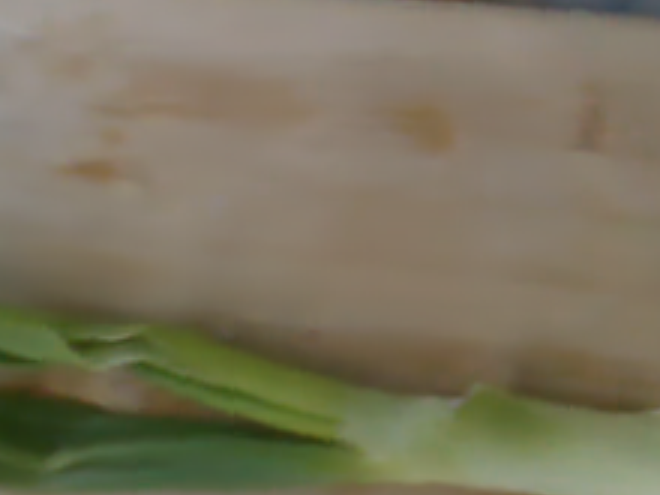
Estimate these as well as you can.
Operator: Depth of the spot at column 34, row 160 from the viewer? A rough figure will do.
Robot: 40 cm
Operator: How far back from the lens is the spot at column 316, row 406? A rough figure will do.
Robot: 39 cm
Operator: Guess how far the spot at column 346, row 277 is from the lens. A rough figure will do.
Robot: 39 cm
